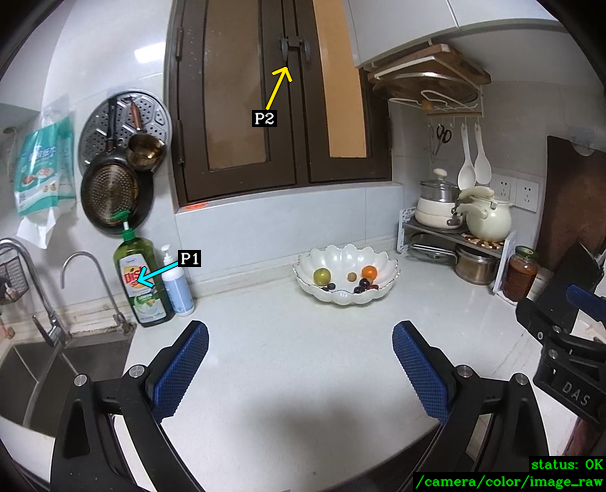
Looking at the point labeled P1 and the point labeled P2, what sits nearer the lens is the point labeled P1.
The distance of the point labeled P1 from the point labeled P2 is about 735 millimetres.
